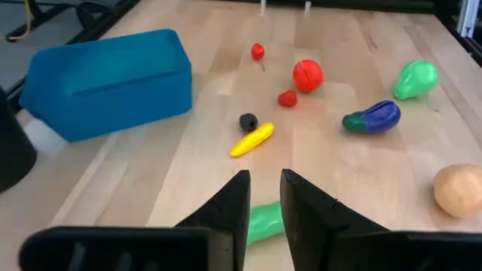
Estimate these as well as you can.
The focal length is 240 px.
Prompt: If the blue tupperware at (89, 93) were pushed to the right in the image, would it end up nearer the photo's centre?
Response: yes

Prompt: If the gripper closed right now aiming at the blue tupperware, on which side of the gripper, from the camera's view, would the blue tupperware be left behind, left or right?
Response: left

